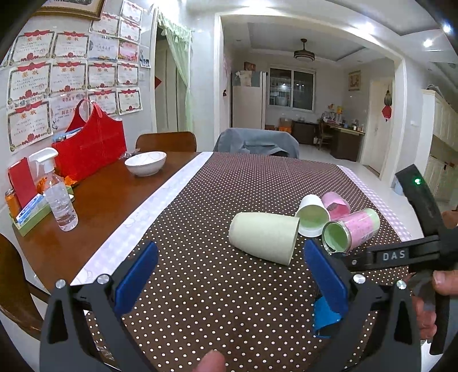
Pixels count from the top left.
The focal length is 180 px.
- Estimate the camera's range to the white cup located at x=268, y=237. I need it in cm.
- Somewhere near 24cm.
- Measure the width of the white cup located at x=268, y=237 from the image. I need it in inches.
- The white cup located at x=268, y=237: about 3in.
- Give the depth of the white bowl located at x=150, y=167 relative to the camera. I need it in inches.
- I'd say 22in.
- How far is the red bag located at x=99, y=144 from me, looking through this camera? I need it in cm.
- Close to 65cm.
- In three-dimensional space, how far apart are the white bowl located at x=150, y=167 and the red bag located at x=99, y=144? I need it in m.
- roughly 0.38m
